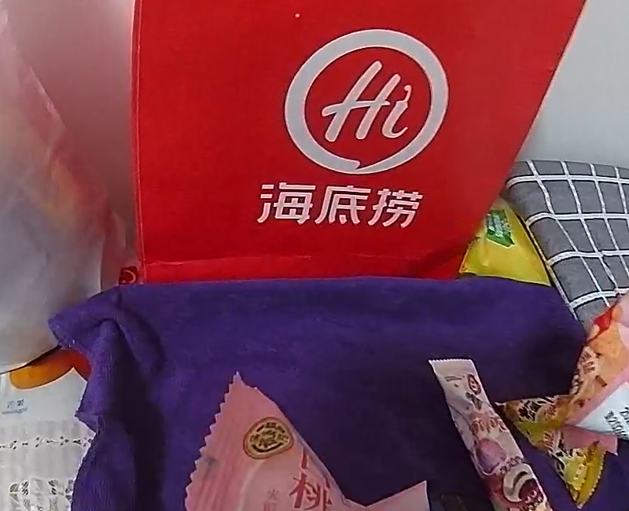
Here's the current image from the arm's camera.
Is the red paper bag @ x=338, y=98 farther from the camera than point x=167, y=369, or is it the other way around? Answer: Point x=167, y=369.
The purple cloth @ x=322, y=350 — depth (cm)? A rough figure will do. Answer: 30 centimetres.
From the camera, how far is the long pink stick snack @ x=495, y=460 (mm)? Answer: 234 millimetres.
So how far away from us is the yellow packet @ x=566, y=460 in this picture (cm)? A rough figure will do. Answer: 24 centimetres.
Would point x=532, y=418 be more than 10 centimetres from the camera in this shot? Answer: Yes.
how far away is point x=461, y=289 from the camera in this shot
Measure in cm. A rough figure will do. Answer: 33 centimetres.
